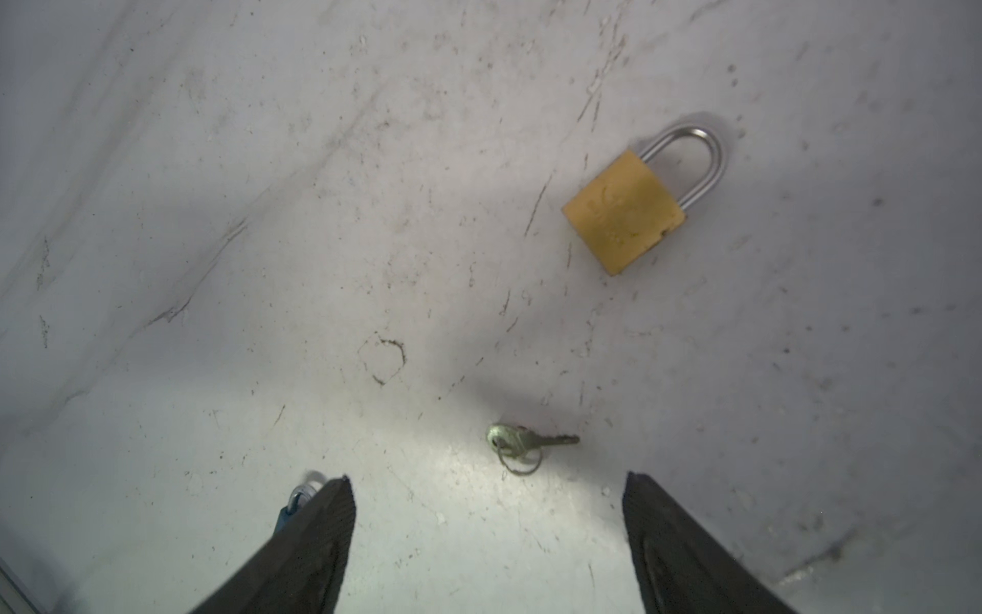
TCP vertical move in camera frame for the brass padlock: up
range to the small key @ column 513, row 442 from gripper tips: 2.9 centimeters
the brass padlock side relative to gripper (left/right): right
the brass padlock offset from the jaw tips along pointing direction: 3.3 centimeters
